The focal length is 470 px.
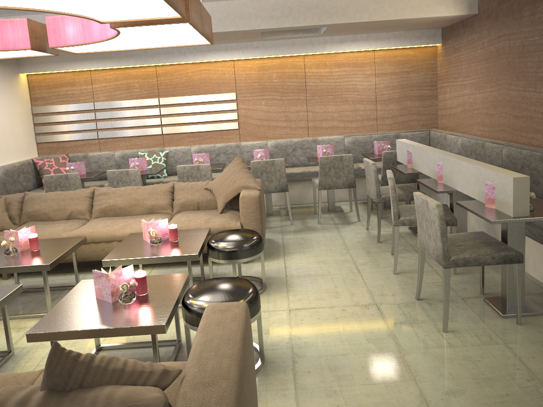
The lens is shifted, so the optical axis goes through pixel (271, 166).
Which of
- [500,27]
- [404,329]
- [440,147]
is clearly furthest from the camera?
[440,147]

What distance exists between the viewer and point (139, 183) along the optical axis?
5160mm

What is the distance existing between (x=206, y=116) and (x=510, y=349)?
4.86 metres

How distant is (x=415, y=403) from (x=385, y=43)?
497 cm

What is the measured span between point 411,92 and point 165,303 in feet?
16.7

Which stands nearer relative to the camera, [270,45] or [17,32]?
[17,32]

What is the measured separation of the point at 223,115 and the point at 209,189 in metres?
2.27

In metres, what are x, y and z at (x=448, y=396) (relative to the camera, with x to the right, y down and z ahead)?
(0.82, 1.06, 2.17)

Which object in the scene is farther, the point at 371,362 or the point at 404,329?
the point at 404,329

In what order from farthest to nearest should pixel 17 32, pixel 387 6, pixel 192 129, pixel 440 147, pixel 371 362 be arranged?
pixel 192 129, pixel 440 147, pixel 387 6, pixel 17 32, pixel 371 362

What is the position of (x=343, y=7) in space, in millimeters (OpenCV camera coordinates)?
(786, -1734, 5094)

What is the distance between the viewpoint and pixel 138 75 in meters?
6.46

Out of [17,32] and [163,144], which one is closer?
[17,32]

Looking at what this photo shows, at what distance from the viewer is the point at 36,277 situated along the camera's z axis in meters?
4.13

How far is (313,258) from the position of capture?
4.14 meters

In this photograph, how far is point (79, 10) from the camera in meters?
2.27

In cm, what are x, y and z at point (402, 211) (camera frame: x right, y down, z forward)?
(105, 36, 374)

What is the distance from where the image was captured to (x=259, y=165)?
5.12 metres

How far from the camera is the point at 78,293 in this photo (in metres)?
2.63

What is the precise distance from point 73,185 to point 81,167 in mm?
658

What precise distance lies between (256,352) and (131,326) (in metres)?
0.80

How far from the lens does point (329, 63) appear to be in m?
6.44

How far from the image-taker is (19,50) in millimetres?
3431
